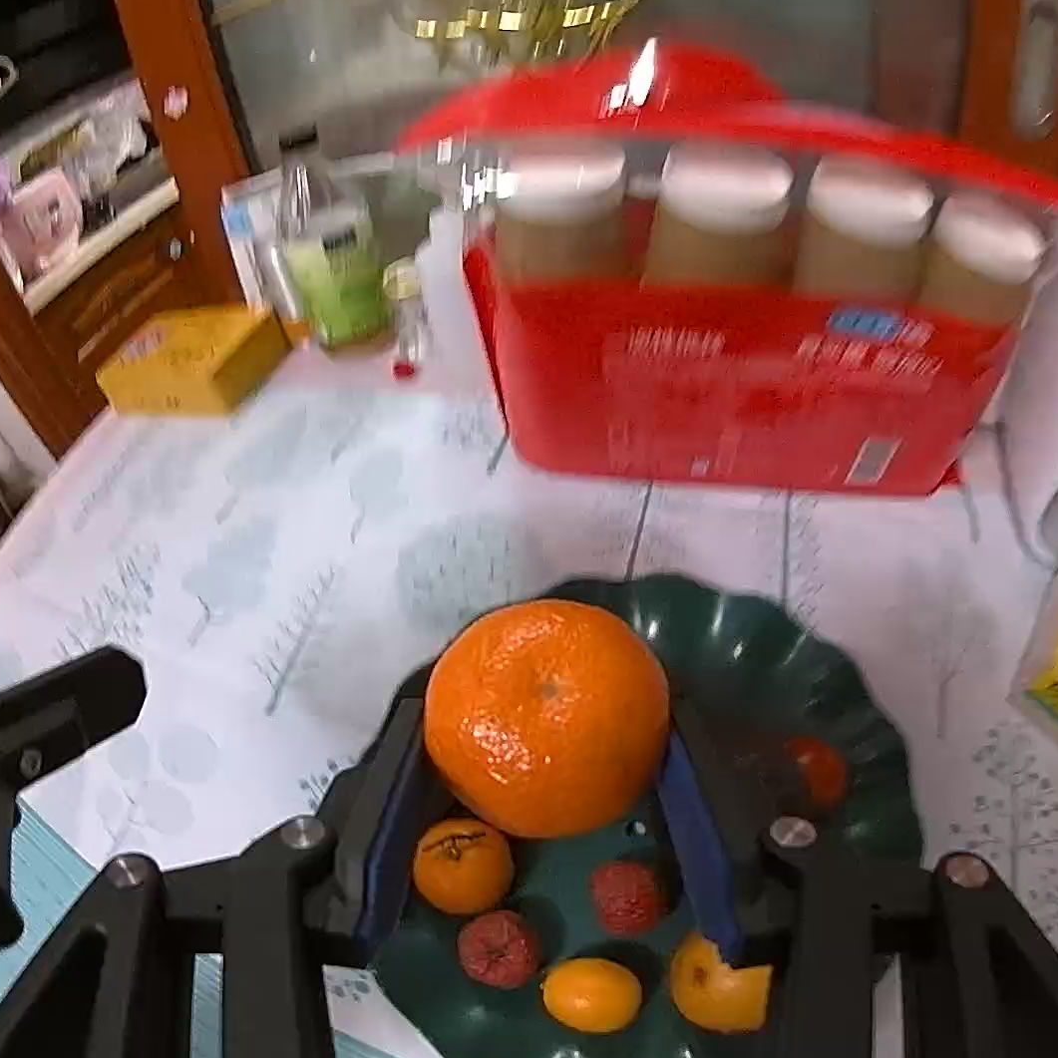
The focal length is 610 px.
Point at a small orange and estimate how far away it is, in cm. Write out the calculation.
Position in the image: (550, 700)
Edge pixels: (425, 718), (668, 718)
Apparent size = 668 - 425 = 243 px
Real size ≈ 4.4 cm
Depth = focal length × real size / apparent size = 610 × 4.4 / 243 = 11.0 cm
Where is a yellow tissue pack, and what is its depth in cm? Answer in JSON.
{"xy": [201, 358], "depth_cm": 42.7}
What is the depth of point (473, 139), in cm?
20.5
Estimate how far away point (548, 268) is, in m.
0.234
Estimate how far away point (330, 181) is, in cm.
36.3
